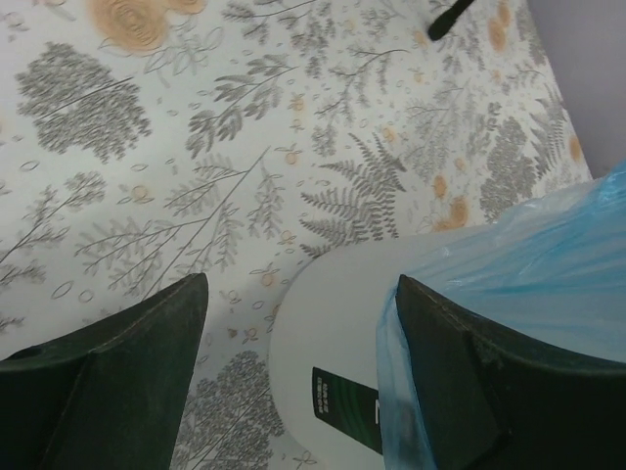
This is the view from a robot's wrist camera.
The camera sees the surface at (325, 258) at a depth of 27.0cm.
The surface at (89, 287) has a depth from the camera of 19.8cm.
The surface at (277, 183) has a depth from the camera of 26.8cm.
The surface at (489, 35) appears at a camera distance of 44.9cm.
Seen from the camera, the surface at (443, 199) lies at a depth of 37.7cm.
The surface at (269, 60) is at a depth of 27.0cm.
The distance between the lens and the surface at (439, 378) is 10.4cm.
